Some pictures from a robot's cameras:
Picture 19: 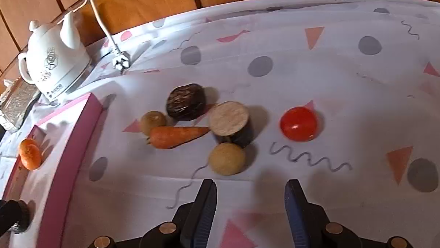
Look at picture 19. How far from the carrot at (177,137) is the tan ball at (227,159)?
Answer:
It comes to 6.1 centimeters.
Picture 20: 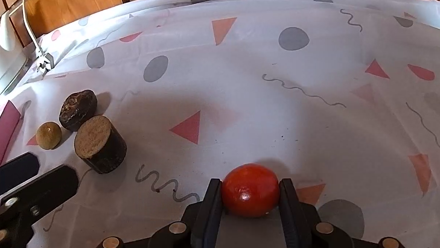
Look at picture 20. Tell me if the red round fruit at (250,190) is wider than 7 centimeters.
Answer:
No
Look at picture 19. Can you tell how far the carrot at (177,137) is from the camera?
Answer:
The camera is 19.6 centimeters from the carrot at (177,137).
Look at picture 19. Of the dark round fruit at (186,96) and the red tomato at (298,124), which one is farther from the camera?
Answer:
I'd go with the dark round fruit.
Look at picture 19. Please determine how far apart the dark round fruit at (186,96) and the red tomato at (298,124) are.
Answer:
About 11.2 centimeters, straight-line.
